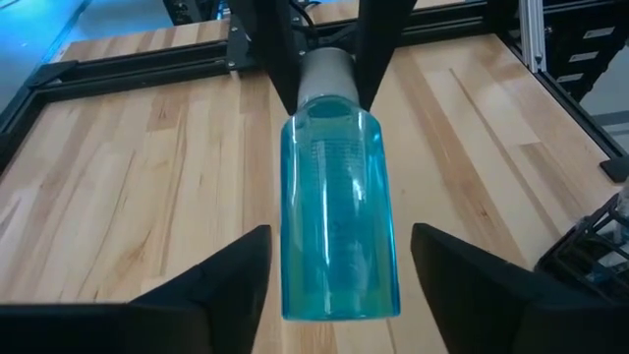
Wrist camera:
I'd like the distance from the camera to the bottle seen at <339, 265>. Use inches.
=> 4 inches, roughly.
